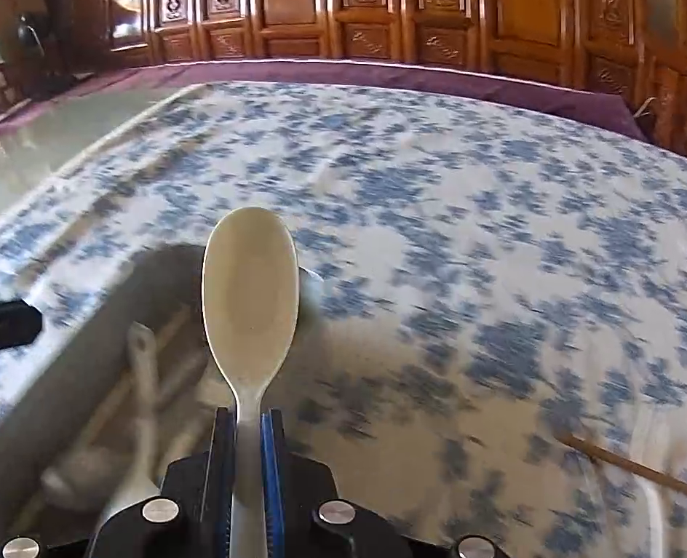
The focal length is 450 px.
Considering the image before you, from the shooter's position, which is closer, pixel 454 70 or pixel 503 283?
pixel 503 283

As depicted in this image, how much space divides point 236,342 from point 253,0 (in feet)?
4.79

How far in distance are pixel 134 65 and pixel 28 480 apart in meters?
1.76

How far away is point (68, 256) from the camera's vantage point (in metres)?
0.36

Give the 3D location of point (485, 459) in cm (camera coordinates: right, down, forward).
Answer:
(7.8, 9.1, 21.4)

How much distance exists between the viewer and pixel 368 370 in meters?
0.26

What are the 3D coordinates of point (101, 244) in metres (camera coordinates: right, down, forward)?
(-0.220, -0.035, 0.369)

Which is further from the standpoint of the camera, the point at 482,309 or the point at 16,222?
the point at 16,222

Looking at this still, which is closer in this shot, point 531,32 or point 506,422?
point 506,422

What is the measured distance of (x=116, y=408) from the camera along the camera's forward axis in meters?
0.23

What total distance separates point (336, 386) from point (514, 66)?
115.5 centimetres

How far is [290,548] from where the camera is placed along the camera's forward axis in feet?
0.23

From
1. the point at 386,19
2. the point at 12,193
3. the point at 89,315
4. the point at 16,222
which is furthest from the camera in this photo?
the point at 386,19

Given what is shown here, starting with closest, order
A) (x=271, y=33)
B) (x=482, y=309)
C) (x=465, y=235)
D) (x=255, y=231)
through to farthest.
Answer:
(x=255, y=231) < (x=482, y=309) < (x=465, y=235) < (x=271, y=33)

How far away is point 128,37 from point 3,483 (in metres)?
1.79

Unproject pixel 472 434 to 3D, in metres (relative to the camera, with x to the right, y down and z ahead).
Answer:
(0.073, 0.081, 0.225)

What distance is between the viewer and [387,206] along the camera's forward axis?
0.39 m

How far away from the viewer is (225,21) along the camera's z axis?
4.263 ft

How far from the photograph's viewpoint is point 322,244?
0.35 m

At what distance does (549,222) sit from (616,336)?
13.2cm

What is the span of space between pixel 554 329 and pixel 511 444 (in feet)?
0.31

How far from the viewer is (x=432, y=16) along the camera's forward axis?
1091mm

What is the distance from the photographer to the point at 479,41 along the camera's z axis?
1.08 meters
